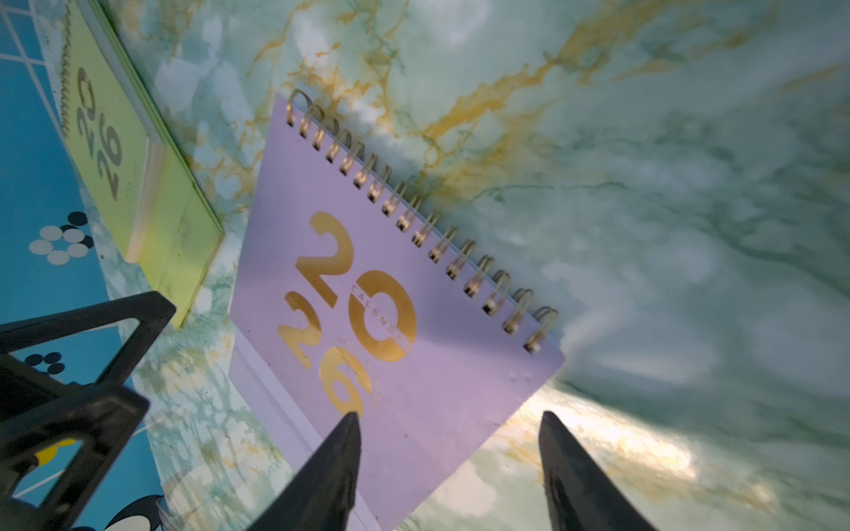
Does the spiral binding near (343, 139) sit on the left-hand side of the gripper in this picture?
yes

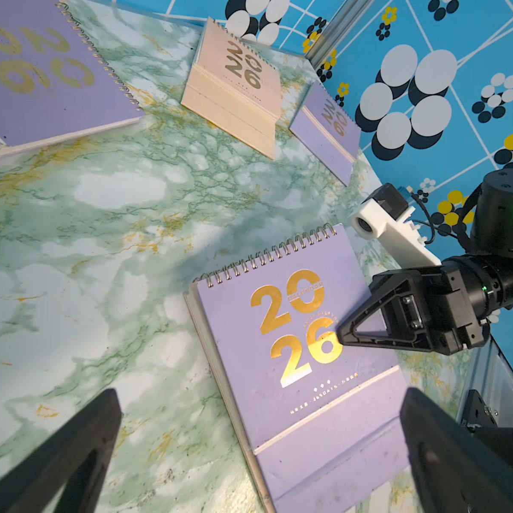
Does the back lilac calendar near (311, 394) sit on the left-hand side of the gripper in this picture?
no

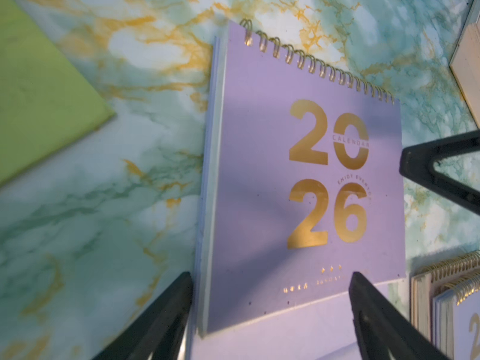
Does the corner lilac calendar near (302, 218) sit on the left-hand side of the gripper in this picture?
no

